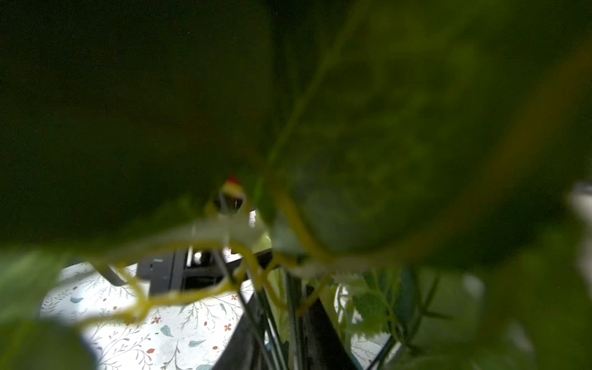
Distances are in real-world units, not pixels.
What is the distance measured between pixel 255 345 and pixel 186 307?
0.43 metres

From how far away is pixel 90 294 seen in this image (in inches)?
16.63

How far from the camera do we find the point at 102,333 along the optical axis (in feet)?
1.15

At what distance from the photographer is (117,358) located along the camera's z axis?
319 millimetres

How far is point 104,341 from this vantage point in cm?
34.1

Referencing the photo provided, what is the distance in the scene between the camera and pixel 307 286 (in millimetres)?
68

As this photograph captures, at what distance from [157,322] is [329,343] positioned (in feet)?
1.44

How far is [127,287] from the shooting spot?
0.44m

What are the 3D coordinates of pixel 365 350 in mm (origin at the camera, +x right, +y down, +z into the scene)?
(134, 265, 345)

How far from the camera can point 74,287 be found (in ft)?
1.43

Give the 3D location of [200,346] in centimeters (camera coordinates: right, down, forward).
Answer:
(-13.8, 25.5, 34.0)

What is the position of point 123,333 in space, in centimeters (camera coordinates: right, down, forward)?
(-27.5, 24.5, 35.3)

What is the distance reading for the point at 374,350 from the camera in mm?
346

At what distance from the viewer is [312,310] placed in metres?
0.08
